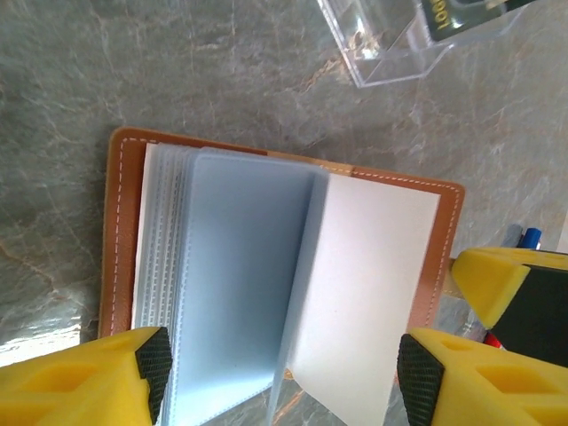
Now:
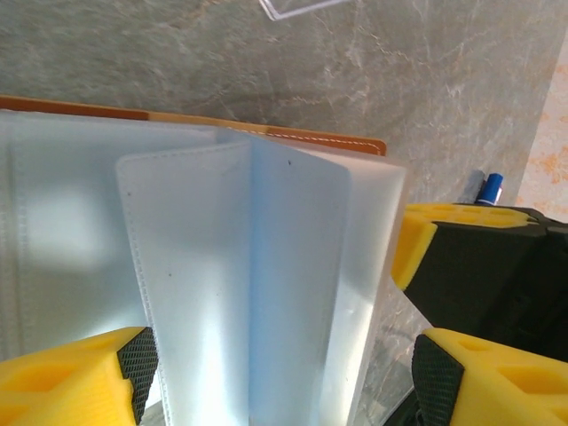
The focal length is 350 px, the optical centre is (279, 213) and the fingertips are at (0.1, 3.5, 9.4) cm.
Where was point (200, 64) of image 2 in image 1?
[307, 118]
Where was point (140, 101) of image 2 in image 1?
[266, 143]
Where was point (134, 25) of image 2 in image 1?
[271, 89]
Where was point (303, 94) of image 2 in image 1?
[375, 145]
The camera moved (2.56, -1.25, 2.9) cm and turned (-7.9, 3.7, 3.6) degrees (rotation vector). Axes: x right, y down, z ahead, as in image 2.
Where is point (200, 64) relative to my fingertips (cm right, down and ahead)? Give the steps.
Same point in image 1: (307, 118)
Lens distortion: small
Corrected for the turn = (307, 118) rotated by (7.9, -3.7, -3.6) degrees = (277, 63)
Shift in x = 277 - 200 = 77 px
Pixels from centre = 277 - 279 = -2 px
Depth = (focal length * move right - pixels from centre * move ahead) / shift = (350 * 2.56 - (-2) * 2.9) / 77 = (896 - (-5.8)) / 77 = 901.8 / 77 = 11.7 cm
Right of the camera = (x - centre x) * depth / focal length = (200 - 279) * 11.7 / 350 = -2.6 cm
Down from the camera = (y - centre y) * depth / focal length = (64 - 213) * 11.7 / 350 = -5.0 cm
Offset = (right, down, depth) - fingertips = (-2.6, -5.0, 11.7) - (0.1, 3.5, 9.4) = (-2.7, -8.5, 2.3) cm
Would closing now pinch that exact spot? no
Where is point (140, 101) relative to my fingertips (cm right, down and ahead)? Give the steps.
Same point in image 1: (266, 143)
Lens distortion: small
Corrected for the turn = (266, 143) rotated by (7.9, -3.7, -3.6) degrees = (236, 92)
Shift in x = 236 - 140 = 96 px
Pixels from centre = 236 - 279 = -43 px
Depth = (focal length * move right - pixels from centre * move ahead) / shift = (350 * 2.56 - (-43) * 2.9) / 96 = (896 - (-124.7)) / 96 = 1020.7 / 96 = 10.6 cm
Right of the camera = (x - centre x) * depth / focal length = (140 - 279) * 10.6 / 350 = -4.2 cm
Down from the camera = (y - centre y) * depth / focal length = (101 - 213) * 10.6 / 350 = -3.4 cm
Offset = (right, down, depth) - fingertips = (-4.2, -3.4, 10.6) - (0.1, 3.5, 9.4) = (-4.3, -6.9, 1.2) cm
Would closing now pinch that exact spot? no
